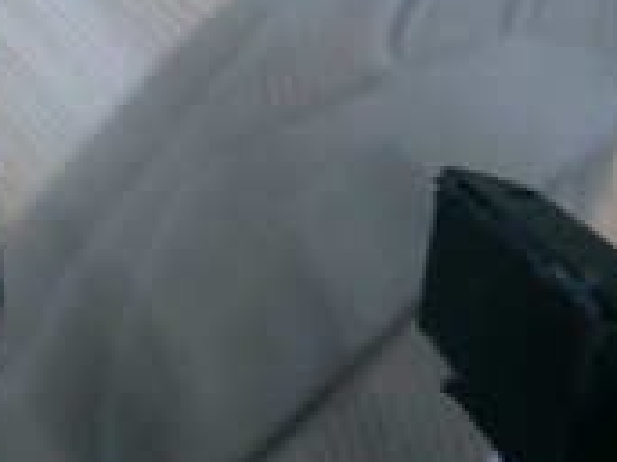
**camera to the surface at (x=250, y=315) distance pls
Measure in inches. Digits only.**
4.9

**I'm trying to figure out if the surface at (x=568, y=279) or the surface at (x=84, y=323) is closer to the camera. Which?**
surface at (x=568, y=279)

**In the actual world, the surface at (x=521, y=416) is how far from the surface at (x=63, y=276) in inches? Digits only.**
3.0

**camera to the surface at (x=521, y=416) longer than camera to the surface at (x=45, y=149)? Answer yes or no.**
no

